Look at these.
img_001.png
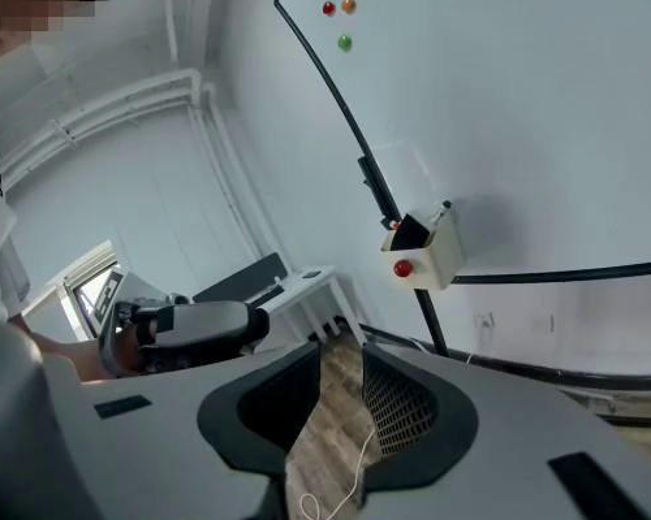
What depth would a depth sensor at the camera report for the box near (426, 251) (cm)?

27.4 cm

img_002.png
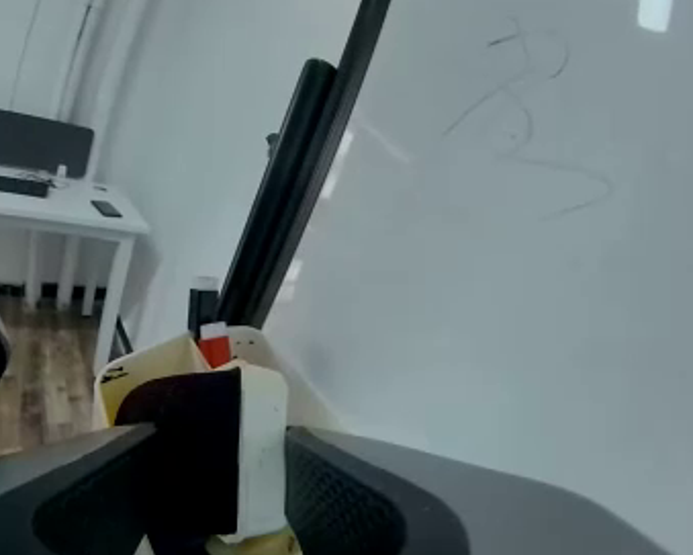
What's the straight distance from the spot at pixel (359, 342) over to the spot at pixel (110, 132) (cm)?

158.0 cm

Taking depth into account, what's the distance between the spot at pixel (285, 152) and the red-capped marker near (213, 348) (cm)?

11.9 cm

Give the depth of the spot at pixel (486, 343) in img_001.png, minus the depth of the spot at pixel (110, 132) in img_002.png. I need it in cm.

-32.2 cm

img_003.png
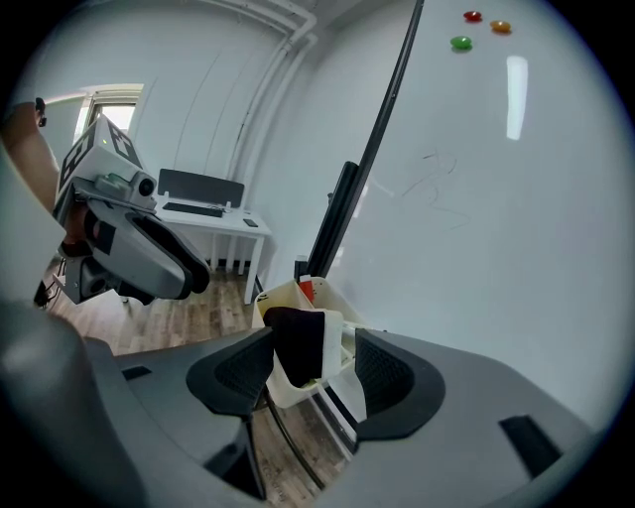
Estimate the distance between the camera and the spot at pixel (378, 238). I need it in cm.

15.4 cm

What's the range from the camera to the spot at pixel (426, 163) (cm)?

11.2 cm

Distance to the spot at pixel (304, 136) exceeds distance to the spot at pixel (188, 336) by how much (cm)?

21.3 cm

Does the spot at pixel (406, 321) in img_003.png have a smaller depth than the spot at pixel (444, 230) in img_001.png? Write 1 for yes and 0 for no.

1

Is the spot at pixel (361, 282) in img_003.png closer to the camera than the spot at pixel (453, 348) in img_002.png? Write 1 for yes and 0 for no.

0

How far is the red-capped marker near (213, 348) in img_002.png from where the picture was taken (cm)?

14.4 cm

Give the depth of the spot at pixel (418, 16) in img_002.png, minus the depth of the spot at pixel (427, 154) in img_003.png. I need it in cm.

2.7 cm

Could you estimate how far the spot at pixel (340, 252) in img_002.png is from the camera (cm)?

16.1 cm

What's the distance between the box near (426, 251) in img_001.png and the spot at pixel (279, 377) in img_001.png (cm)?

27.0 cm

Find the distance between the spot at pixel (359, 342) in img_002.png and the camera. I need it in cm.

15.1 cm

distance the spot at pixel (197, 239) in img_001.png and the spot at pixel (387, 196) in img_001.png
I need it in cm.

166.7 cm

